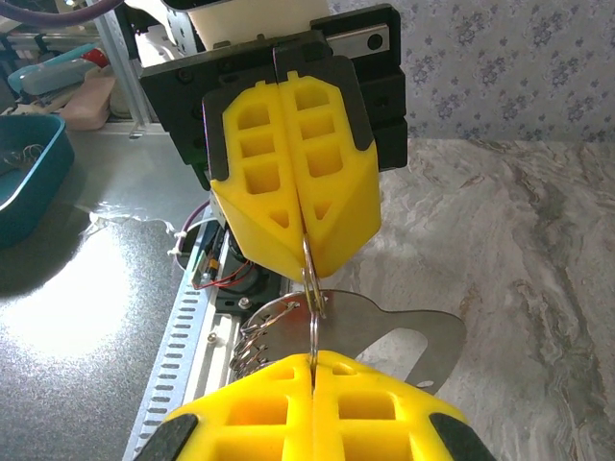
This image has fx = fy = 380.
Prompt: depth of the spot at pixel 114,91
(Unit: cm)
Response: 71.7

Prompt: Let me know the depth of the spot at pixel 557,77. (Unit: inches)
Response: 24.4

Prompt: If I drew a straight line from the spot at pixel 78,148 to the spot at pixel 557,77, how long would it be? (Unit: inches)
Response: 32.2

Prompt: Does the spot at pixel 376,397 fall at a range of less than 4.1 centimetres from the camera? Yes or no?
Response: No.

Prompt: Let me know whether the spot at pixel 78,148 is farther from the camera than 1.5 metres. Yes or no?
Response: No.

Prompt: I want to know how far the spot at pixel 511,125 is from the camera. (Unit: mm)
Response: 687

